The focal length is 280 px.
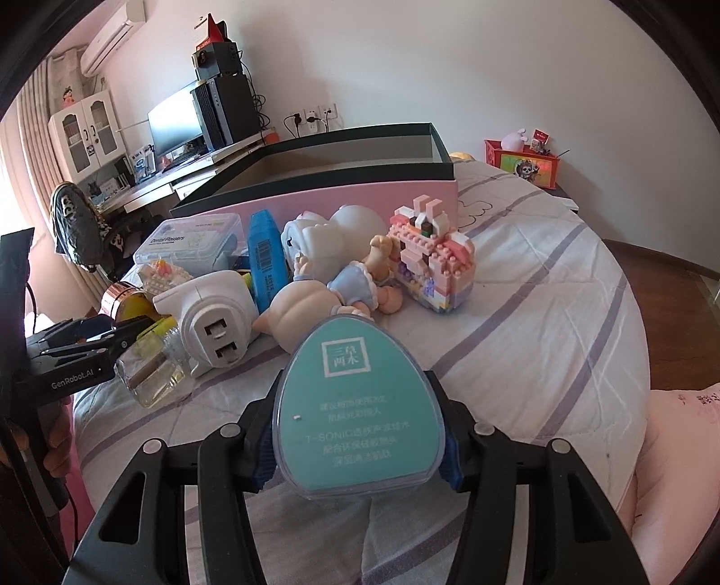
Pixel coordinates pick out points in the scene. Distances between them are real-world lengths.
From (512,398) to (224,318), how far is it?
14.1cm

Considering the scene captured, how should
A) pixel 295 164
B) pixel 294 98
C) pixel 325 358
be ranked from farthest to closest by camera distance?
1. pixel 294 98
2. pixel 295 164
3. pixel 325 358

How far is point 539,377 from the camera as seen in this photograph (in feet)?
0.353

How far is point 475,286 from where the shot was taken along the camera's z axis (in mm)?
158

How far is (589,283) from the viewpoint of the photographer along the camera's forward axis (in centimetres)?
14.0

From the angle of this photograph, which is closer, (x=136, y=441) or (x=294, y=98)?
(x=136, y=441)

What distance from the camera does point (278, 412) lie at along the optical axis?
0.267ft

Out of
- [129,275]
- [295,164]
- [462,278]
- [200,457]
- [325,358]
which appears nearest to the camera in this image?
[200,457]

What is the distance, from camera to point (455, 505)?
0.078 meters

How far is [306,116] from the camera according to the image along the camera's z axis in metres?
1.179

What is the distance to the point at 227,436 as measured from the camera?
70 millimetres

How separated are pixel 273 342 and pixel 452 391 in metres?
0.100

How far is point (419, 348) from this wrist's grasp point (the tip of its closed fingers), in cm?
3.6

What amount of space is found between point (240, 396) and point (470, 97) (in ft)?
4.729

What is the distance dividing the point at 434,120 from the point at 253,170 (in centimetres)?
112.0

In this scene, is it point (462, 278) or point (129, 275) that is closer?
point (462, 278)

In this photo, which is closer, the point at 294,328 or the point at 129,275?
the point at 294,328

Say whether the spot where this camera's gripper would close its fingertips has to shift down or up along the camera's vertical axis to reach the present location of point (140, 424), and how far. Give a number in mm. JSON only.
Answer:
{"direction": "down", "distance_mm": 34}

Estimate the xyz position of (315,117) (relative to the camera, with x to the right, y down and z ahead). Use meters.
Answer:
(-0.204, -0.984, 1.178)

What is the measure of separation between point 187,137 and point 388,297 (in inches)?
69.30

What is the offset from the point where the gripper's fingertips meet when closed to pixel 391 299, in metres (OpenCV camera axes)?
(0.019, -0.041, 0.023)

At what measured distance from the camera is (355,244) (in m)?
0.162

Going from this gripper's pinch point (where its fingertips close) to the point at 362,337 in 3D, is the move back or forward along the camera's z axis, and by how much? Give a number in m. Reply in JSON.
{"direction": "back", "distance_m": 0.030}

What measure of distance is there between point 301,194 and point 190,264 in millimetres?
101

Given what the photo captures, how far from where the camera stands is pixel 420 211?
0.122 m

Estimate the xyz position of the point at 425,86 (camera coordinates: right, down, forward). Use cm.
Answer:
(33.2, -103.4, 95.6)

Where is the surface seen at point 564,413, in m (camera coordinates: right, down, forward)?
(0.094, 0.047, 0.091)
